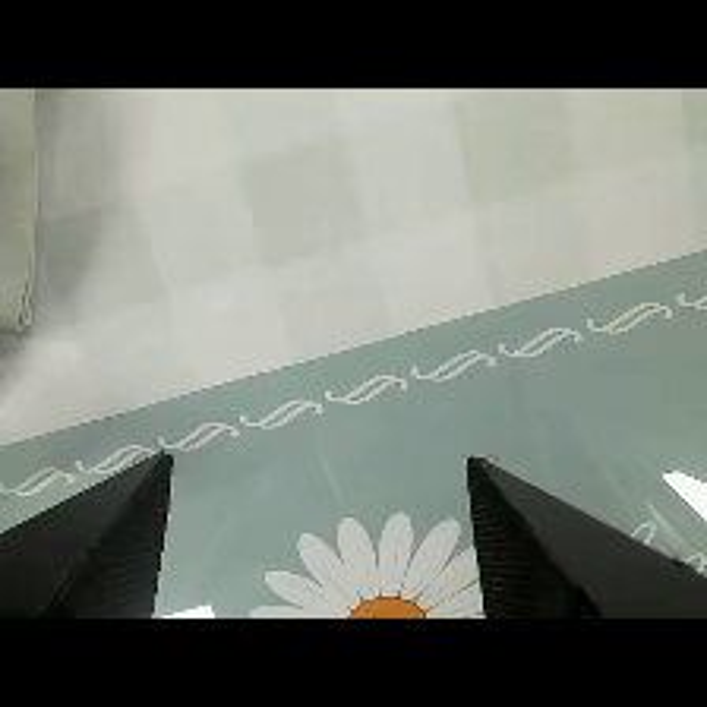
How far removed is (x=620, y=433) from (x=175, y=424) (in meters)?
0.178

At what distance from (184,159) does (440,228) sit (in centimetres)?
9.5

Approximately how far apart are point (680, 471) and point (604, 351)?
6.4cm

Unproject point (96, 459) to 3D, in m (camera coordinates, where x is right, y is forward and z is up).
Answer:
(-0.093, 0.303, -0.037)

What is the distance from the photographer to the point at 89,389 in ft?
0.964

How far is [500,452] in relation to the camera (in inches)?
12.06

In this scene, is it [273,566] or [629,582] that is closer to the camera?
[629,582]

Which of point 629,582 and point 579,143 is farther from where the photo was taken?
point 579,143

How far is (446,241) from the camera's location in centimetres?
27.9

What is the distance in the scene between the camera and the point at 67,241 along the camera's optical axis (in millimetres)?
276

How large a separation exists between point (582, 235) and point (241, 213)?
125 millimetres

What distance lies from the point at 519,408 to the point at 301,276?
10.1 cm

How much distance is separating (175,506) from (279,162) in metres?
0.144

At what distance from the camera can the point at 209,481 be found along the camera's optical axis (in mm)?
308

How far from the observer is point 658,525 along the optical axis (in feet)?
1.046

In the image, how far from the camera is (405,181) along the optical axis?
0.272m

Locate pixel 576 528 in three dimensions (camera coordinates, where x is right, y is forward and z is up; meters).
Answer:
(0.029, 0.089, -0.019)

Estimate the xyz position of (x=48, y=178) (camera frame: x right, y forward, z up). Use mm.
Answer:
(-99, 268, 66)

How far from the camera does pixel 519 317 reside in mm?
289

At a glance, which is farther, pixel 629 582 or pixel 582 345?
pixel 582 345

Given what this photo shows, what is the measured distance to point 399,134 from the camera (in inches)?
10.50
